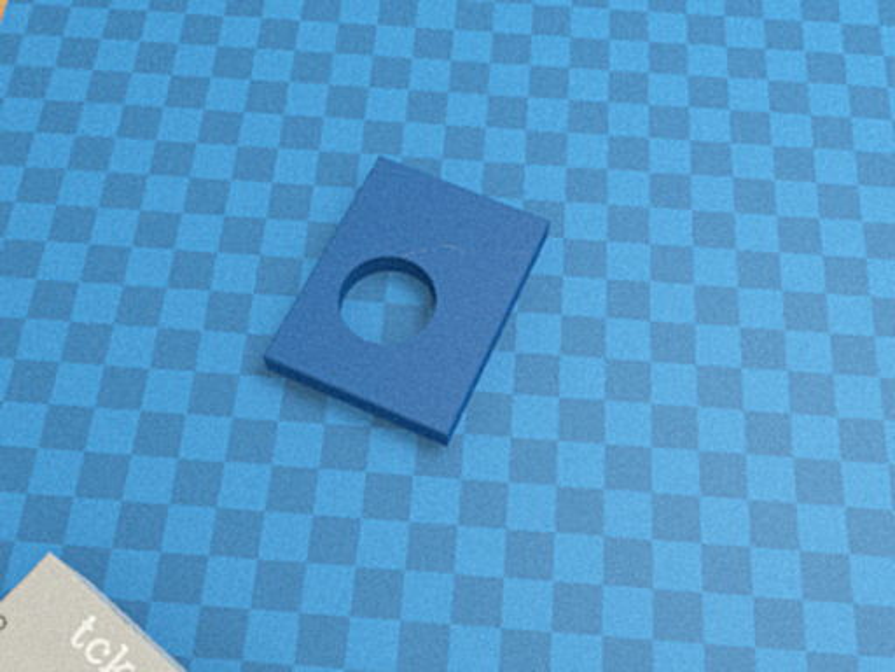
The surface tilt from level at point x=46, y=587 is 0°.
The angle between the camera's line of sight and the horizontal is 65°.
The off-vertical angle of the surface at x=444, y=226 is 90°.
